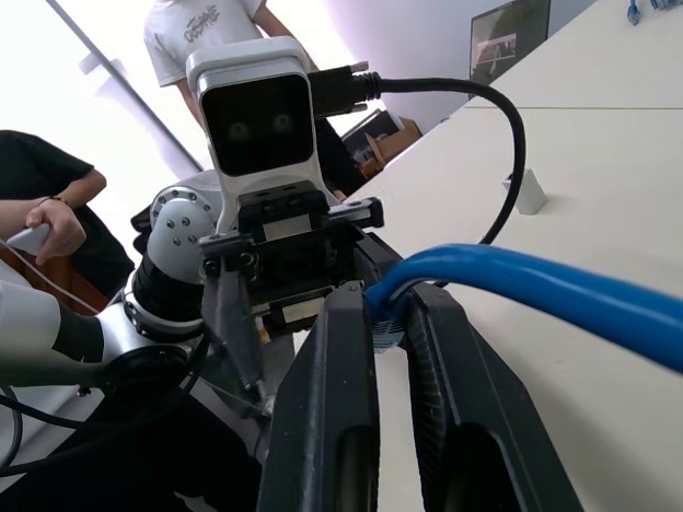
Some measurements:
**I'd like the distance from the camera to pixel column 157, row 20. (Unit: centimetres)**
Pixel column 157, row 20 sits about 108 centimetres away.

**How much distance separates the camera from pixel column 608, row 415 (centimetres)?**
Roughly 19 centimetres.

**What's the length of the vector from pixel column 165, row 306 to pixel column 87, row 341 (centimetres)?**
Around 6 centimetres.

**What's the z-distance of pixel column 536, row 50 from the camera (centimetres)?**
About 64 centimetres from the camera.

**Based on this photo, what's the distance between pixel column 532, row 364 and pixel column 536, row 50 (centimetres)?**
Estimated: 57 centimetres.

